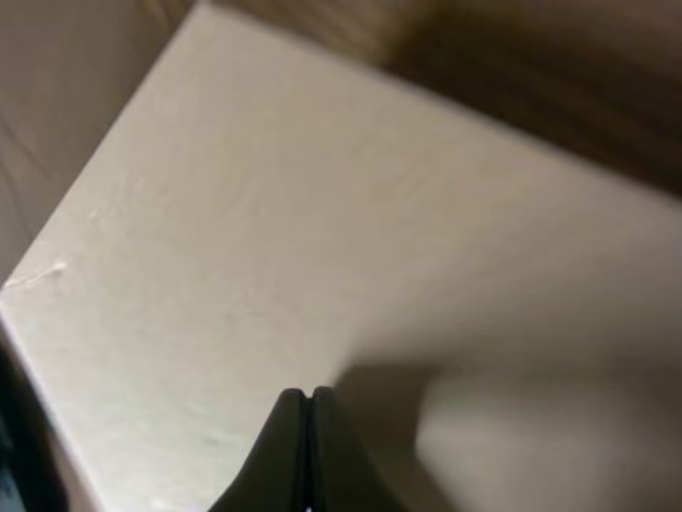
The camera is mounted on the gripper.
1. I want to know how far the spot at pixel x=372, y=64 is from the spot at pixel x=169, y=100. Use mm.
About 118 mm.
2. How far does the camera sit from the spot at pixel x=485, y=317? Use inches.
Approximately 3.7 in.
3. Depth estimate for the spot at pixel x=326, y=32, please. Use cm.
Estimated at 24.7 cm.
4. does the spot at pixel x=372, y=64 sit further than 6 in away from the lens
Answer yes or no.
Yes
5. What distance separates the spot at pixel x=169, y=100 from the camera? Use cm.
14.9 cm or so.
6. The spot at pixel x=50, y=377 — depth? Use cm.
The depth is 13.0 cm.
